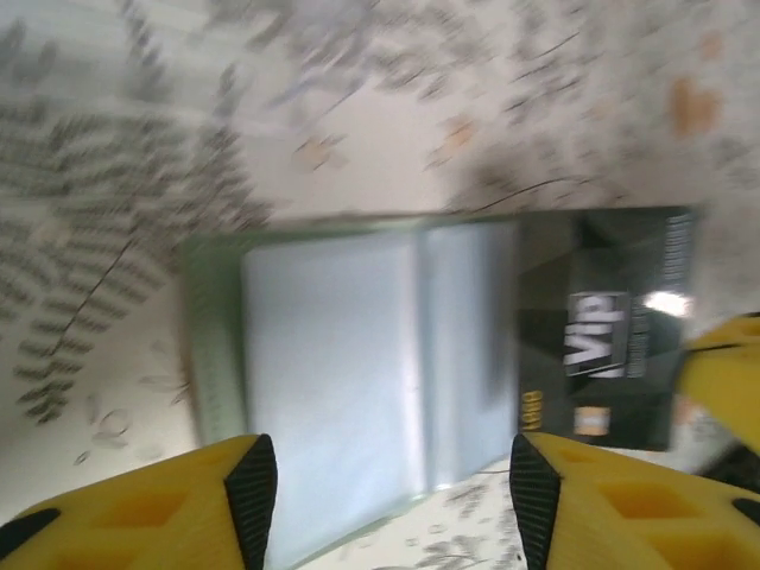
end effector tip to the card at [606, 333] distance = 9.5 centimetres
